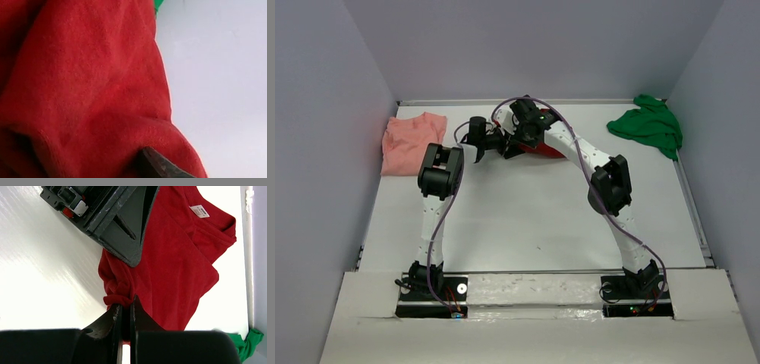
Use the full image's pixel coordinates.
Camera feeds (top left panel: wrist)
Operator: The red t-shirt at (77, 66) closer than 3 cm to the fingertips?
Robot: nope
